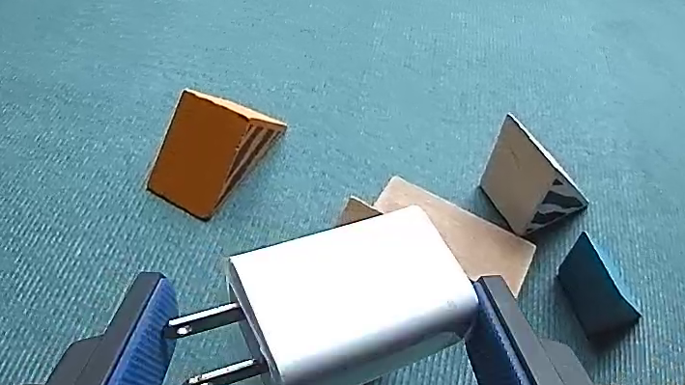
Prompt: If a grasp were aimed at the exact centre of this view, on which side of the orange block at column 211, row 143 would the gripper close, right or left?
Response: right

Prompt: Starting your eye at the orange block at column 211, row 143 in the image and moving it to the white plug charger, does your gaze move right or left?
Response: right

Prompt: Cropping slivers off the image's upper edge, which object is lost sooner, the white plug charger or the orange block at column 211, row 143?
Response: the orange block

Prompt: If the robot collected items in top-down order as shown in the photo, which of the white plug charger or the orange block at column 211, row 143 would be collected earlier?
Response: the orange block

